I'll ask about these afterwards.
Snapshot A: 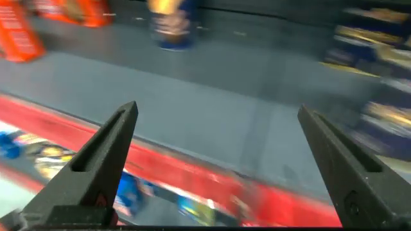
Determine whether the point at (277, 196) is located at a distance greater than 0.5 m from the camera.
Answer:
no
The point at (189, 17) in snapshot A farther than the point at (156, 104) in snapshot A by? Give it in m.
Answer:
0.086 m
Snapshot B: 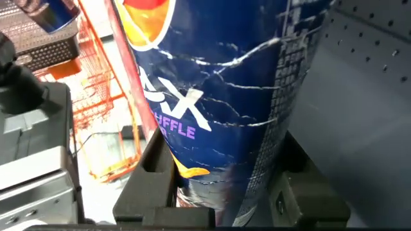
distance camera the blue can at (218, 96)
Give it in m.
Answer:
0.056 m
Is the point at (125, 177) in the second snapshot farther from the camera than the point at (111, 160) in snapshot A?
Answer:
yes
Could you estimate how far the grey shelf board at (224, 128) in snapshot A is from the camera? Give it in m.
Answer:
0.281 m
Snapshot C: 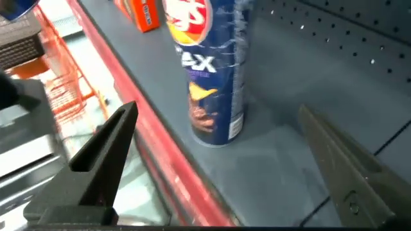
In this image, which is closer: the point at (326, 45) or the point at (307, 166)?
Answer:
the point at (307, 166)
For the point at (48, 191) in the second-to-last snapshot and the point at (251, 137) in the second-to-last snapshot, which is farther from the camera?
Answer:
the point at (48, 191) in the second-to-last snapshot
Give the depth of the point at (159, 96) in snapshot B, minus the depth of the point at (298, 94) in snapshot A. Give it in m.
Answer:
-0.272 m
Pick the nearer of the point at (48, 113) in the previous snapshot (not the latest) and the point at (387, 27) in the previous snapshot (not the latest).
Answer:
the point at (387, 27) in the previous snapshot (not the latest)
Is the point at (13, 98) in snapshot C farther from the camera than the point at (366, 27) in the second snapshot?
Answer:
yes
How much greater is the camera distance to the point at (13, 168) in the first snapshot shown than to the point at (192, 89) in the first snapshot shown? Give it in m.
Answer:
0.371 m
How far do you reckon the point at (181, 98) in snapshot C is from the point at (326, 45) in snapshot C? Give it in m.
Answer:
0.261 m
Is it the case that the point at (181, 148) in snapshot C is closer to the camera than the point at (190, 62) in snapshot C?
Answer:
no
